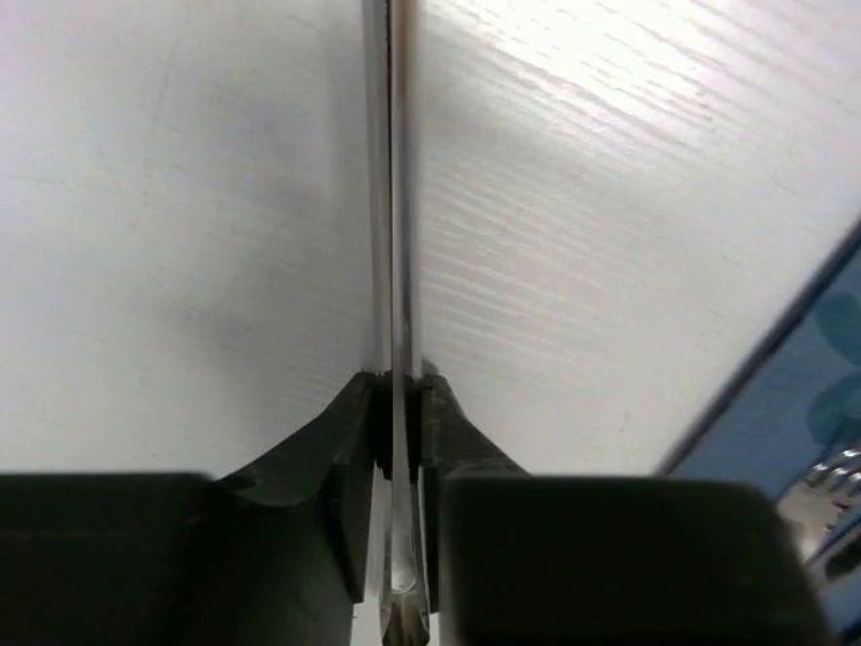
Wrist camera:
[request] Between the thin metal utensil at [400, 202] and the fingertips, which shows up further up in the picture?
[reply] The thin metal utensil at [400, 202]
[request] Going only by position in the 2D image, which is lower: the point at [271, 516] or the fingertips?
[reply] The point at [271, 516]
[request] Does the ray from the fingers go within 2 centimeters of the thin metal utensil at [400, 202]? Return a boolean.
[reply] False
